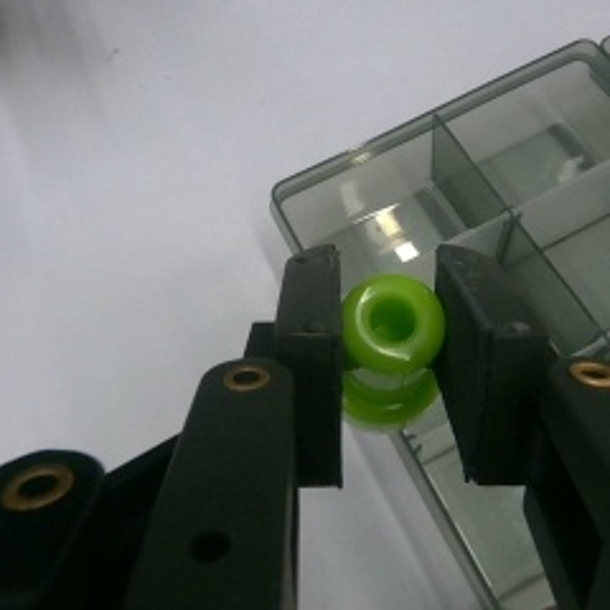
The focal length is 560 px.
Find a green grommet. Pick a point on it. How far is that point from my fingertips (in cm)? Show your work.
Where the fingertips would meet: at (391, 337), depth ≈ 11.2 cm
Green grommet: at (390, 311), depth ≈ 10.0 cm
Forward = object depth - fingertip depth = 10.0 - 11.2 = -1.2 cm
Right of the fingertips ≈ -0.1 cm
Down from the fingertips ≈ -0.5 cm
Straight-line distance = sqrt(forward^2 + right^2 + down^2) = sqrt((-1.2)^2 + (-0.1)^2 + (-0.5)^2) = 1.3 cm
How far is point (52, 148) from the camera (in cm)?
26.3
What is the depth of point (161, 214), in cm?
24.0
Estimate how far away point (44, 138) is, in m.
0.266
